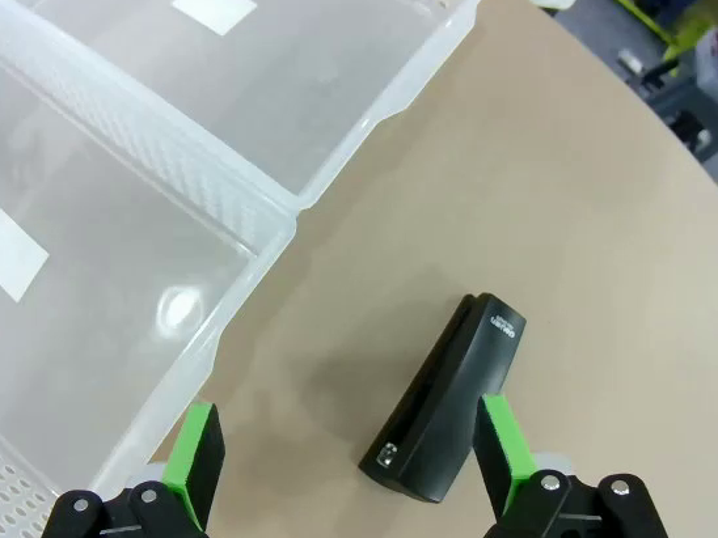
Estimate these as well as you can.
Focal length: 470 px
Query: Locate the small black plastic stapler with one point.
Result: column 446, row 398
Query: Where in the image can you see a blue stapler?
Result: The camera can't see the blue stapler from here.
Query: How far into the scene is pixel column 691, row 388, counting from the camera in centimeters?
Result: around 30.4 cm
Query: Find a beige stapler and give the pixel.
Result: I can't find the beige stapler in this picture.
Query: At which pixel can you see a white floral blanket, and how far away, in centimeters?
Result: I can't answer that: there isn't a white floral blanket in the photo.
